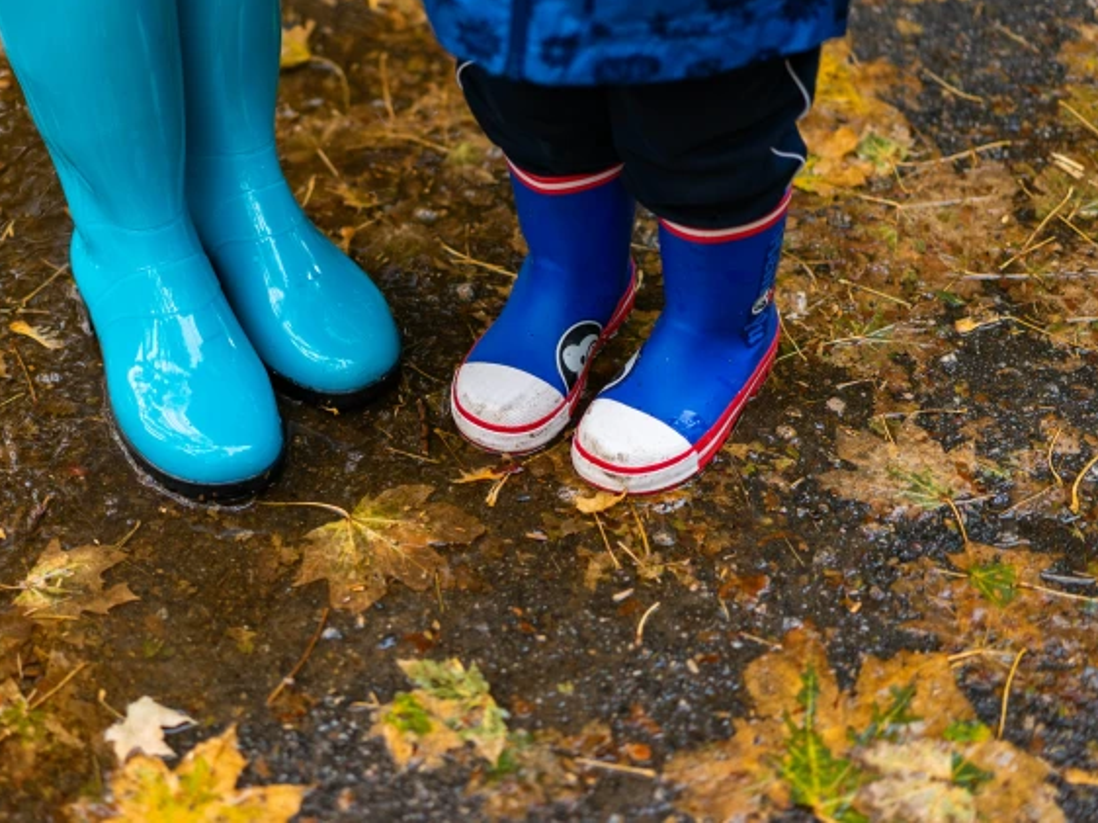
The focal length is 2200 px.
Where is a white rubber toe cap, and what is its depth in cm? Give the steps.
Pixel: (632, 450)
Endpoints: (577, 434), (698, 470)
Apparent size = sqrt((698 - 577)**2 + (470 - 434)**2) = 126 px
True size ~ 7.7 cm
Depth = focal length * true size / apparent size = 2200 * 7.7 / 126 = 134.4 cm
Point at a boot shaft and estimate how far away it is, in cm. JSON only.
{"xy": [100, 75], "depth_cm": 124.5}
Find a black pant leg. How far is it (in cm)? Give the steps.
Pixel: (716, 141)
Endpoints: (626, 174), (809, 104)
Apparent size = sqrt((809 - 626)**2 + (174 - 104)**2) = 196 px
True size ~ 10.7 cm
Depth = focal length * true size / apparent size = 2200 * 10.7 / 196 = 120.1 cm
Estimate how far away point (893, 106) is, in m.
1.65
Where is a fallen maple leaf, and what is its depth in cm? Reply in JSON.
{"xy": [1003, 610], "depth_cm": 127.8}
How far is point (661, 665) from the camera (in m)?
1.26
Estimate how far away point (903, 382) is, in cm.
141.9
